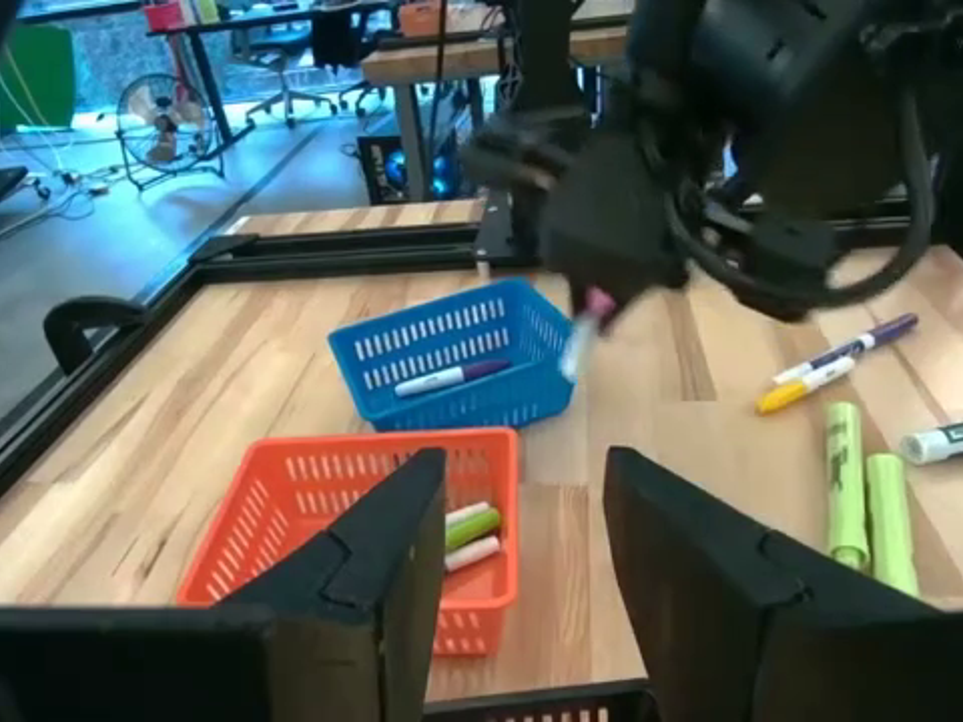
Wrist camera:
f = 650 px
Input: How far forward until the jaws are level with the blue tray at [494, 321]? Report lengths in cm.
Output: 38.9 centimeters from the fingertips.
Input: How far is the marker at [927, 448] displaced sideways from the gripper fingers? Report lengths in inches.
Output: I'd say 9.6 inches right.
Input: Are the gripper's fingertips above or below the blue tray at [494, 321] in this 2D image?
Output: In the 2D image, the gripper's fingertips are below the blue tray at [494, 321].
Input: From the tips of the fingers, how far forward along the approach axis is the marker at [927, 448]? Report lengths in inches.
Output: 8.9 inches from the fingertips.
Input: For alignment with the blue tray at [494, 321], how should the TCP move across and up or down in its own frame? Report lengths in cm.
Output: Aligning the claw with the blue tray at [494, 321] in the gripper's frame takes 0.8 centimeters right and 8.3 centimeters down.
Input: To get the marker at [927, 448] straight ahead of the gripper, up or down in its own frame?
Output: In the gripper frame, pointing straight at the marker at [927, 448] requires the gripper to move down.
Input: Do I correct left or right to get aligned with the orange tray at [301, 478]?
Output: Left, judging by the image.
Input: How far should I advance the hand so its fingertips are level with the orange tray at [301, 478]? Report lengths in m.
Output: Roughly 0.237 meters.
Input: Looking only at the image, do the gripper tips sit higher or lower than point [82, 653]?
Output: The gripper tips are higher in the image.
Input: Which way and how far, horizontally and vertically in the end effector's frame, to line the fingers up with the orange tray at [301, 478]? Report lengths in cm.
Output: It's 10.9 centimeters left and 13.4 centimeters down in the gripper's frame.
